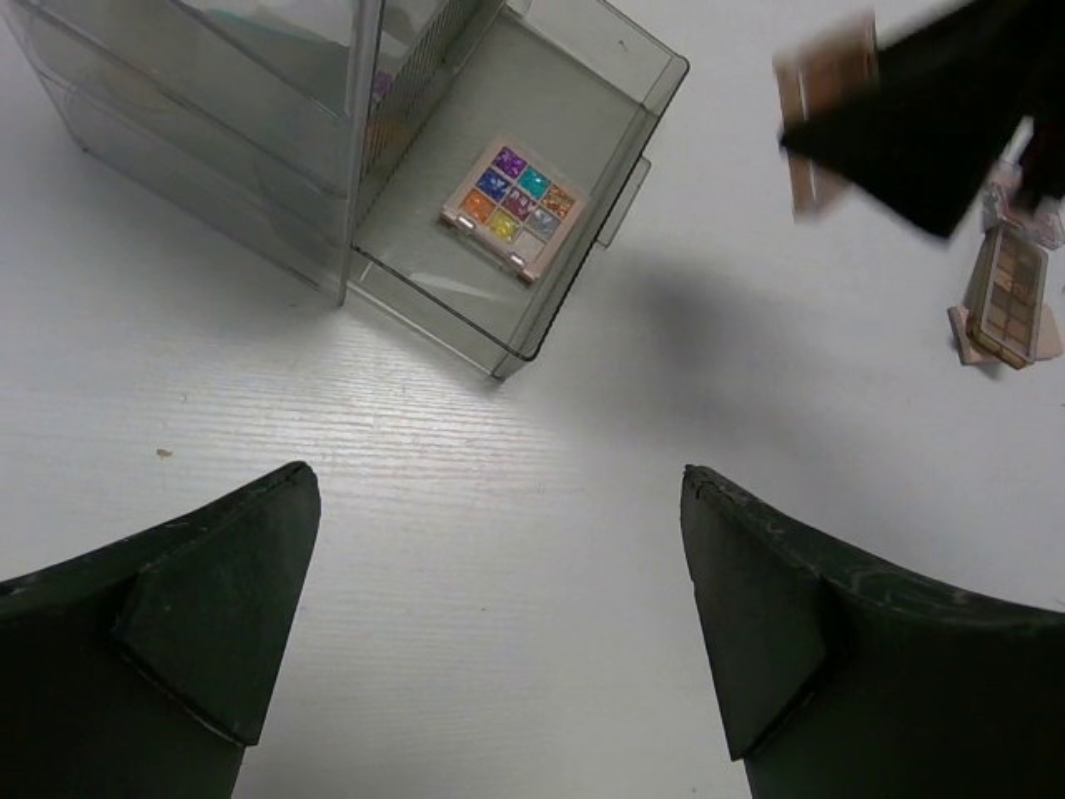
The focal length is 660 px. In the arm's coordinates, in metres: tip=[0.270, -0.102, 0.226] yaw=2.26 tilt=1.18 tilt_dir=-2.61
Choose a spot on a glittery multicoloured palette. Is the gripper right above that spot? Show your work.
Glittery multicoloured palette: at (511, 207)
Where the gripper would land: (375, 539)
Gap right in the image ≈ 0.068 m
Gap up in the image ≈ 0.201 m
Image right, in the arm's axes = (cos(yaw), sin(yaw)) = (cos(2.26), sin(2.26)) = (-0.636, 0.772)
Image up, in the arm's axes = (-sin(yaw), cos(yaw)) = (-0.772, -0.636)
Move = gap right × image right + gap up × image up = 0.068 × (-0.636, 0.772) + 0.201 × (-0.772, -0.636) = (-0.198, -0.075) m
Goal = tip + move = (0.270, -0.102) + (-0.198, -0.075) = (0.072, -0.177) m
Length of the move = √((-0.198)² + (-0.075)²) = 0.212 m
Lined up (within 0.02 m)? 0.212 ≥ 0.02, so no
